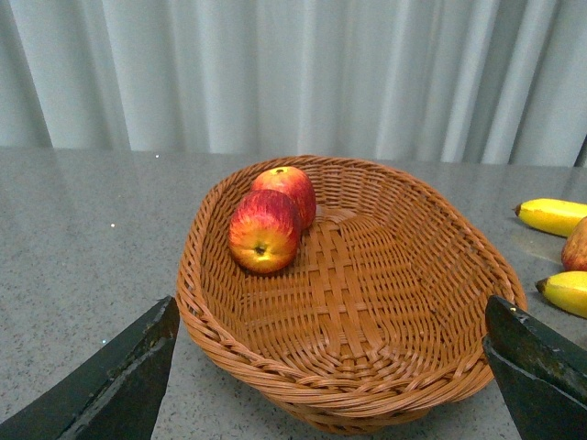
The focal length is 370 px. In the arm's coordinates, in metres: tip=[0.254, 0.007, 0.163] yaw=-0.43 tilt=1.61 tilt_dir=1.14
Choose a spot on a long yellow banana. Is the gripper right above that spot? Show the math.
Long yellow banana: pixel (553, 215)
Spot straight below the gripper: below the picture
Error right in the picture ~ 0.302 m
Error up in the picture ~ 0.304 m
Picture right, in the arm's axes = (cos(yaw), sin(yaw)) = (cos(-0.43), sin(-0.43)) = (0.909, -0.417)
Picture up, in the arm's axes = (-sin(yaw), cos(yaw)) = (0.417, 0.909)
Move = error right * picture right + error up * picture up = 0.302 * (0.909, -0.417) + 0.304 * (0.417, 0.909) = (0.401, 0.150) m
New position = tip + move = (0.254, 0.007) + (0.401, 0.150) = (0.655, 0.157) m
Distance to move = sqrt(0.401**2 + 0.150**2) = 0.428 m
Lined up (within 0.02 m)? 0.428 >= 0.02, so no
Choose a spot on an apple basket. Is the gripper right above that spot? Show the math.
Apple basket: pixel (359, 336)
Spot straight below the gripper: below the picture
Error right in the picture ~ 0.044 m
Error up in the picture ~ 0.122 m
Picture right, in the arm's axes = (cos(yaw), sin(yaw)) = (cos(-0.43), sin(-0.43)) = (0.909, -0.417)
Picture up, in the arm's axes = (-sin(yaw), cos(yaw)) = (0.417, 0.909)
Move = error right * picture right + error up * picture up = 0.044 * (0.909, -0.417) + 0.122 * (0.417, 0.909) = (0.091, 0.093) m
New position = tip + move = (0.254, 0.007) + (0.091, 0.093) = (0.345, 0.100) m
Distance to move = sqrt(0.091**2 + 0.093**2) = 0.130 m
Lined up (within 0.02 m)? 0.130 >= 0.02, so no
